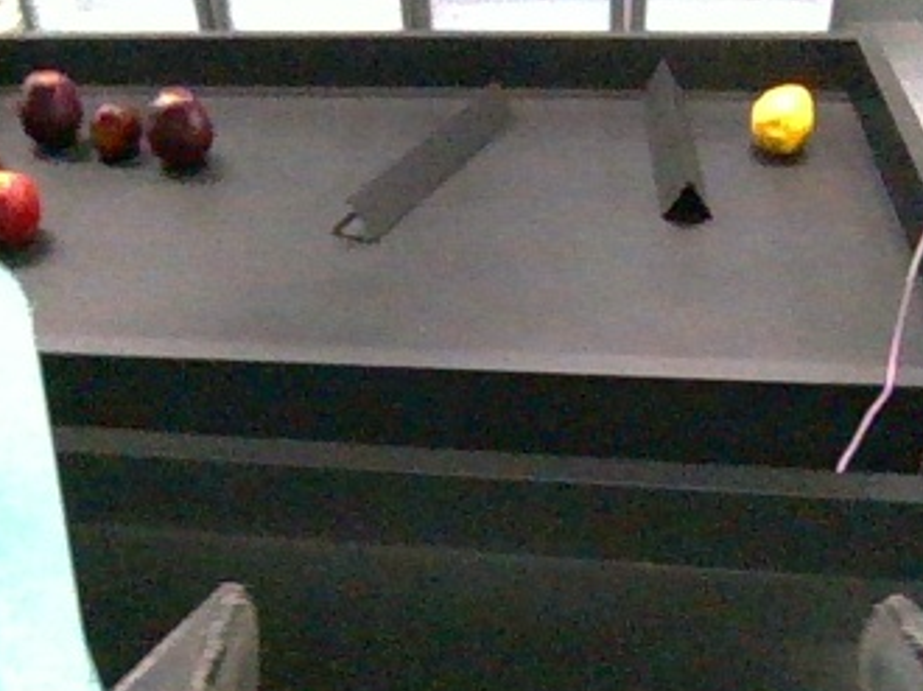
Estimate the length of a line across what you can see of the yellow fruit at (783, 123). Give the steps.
Real size ≈ 7.8 cm
Edge pixels: (783, 85), (783, 155)
Size in pixels = 155 - 85 = 70 px
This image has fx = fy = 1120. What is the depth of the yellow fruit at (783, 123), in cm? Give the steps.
Distance from the camera = focal length * real size / size in pixels = 1120 * 7.8 / 70 = 124.8 cm
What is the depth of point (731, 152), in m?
1.223
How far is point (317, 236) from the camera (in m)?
1.113
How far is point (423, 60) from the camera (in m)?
1.395
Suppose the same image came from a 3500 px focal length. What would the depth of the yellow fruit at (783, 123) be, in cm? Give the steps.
Distance from the camera = focal length * real size / size in pixels = 3500 * 7.8 / 70 = 390.0 cm
